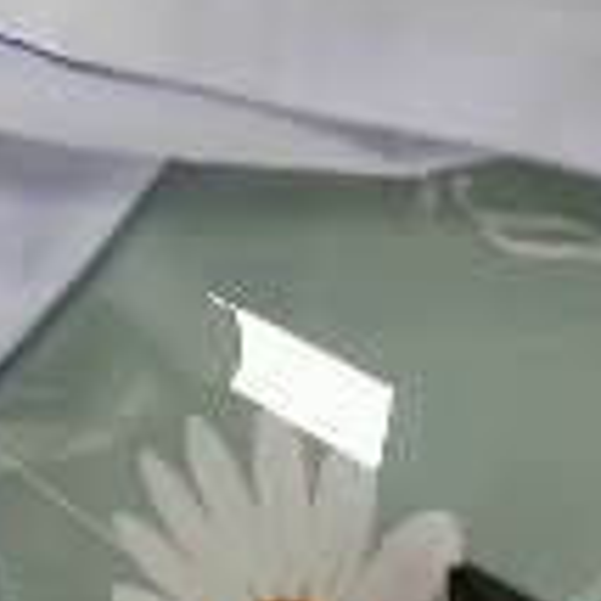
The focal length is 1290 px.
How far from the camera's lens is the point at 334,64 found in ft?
0.695

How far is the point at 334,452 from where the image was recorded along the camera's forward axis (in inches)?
9.48

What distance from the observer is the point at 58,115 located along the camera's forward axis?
0.777 feet

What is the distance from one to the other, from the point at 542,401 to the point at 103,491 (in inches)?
4.75

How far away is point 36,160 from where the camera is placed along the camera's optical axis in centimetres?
26.5

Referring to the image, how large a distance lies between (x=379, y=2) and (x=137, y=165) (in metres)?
0.065

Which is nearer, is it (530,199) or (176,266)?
(530,199)

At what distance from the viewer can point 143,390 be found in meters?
0.272

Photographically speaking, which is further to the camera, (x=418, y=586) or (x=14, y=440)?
(x=14, y=440)

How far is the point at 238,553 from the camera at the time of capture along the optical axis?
26.6 centimetres

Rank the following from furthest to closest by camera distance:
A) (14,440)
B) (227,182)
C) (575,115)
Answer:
(14,440), (227,182), (575,115)

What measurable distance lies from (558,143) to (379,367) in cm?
5.5

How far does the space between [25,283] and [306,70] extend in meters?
0.095

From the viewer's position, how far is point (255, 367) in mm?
248

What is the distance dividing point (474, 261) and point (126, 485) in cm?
11.2

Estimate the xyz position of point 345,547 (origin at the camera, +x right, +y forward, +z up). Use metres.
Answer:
(0.009, 0.245, -0.047)

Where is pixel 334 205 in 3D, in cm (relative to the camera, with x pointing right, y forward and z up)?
(0.6, 22.4, 1.6)

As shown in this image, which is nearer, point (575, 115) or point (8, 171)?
point (575, 115)

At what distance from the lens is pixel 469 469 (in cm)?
22.1

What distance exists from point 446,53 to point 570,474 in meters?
0.069

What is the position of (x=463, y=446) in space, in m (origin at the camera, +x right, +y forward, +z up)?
(0.028, 0.221, -0.025)

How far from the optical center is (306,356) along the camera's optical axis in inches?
9.38

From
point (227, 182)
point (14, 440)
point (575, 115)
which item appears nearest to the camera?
point (575, 115)
